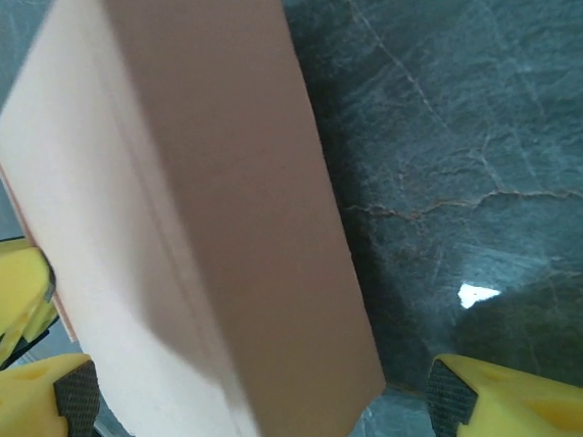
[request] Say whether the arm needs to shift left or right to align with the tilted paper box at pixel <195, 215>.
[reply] Left
